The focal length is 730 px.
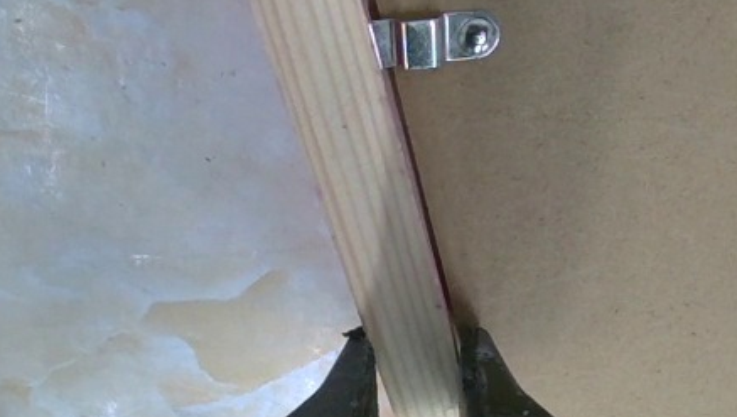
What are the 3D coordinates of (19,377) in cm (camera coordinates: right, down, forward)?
(-7.5, 3.7, 16.1)

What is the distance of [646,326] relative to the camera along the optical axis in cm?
15.5

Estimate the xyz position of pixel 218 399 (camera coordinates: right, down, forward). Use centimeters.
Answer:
(-3.4, 4.3, 16.6)

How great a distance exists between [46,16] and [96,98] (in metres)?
0.015

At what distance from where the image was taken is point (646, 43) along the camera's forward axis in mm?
124

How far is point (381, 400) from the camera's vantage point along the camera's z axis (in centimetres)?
16.7

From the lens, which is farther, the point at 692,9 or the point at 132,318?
the point at 132,318

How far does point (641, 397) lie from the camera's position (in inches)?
6.58

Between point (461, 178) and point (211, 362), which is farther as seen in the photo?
point (211, 362)

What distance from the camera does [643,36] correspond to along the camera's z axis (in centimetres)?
12.3

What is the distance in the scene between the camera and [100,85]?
0.421 feet

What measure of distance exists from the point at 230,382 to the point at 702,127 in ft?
0.368

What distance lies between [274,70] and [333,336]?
6.0cm

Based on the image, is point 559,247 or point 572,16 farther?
point 559,247

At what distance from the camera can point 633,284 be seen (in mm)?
149

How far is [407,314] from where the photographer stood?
0.477ft

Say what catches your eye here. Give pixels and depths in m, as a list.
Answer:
- metal clip (434,39): 0.122 m

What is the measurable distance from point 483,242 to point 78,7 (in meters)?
0.082
